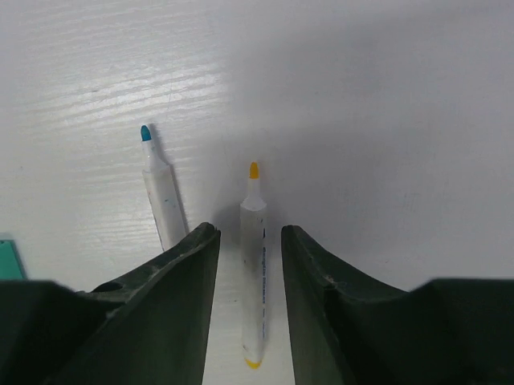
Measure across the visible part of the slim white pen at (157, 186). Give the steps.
True size ≈ 1.3 cm
Opposite edges: (147, 189), (173, 183)
Size in the image = √((173 − 147)² + (189 − 183)²) = 27 px
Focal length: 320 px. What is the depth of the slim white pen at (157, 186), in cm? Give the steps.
Depth = focal length × true size / size in the image = 320 × 1.3 / 27 = 15.4 cm
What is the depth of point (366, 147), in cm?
14.8
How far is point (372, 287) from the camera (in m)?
0.072
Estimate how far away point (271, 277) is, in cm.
16.6
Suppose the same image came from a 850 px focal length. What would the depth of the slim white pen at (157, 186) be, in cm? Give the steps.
Depth = focal length × true size / size in the image = 850 × 1.3 / 27 = 40.9 cm
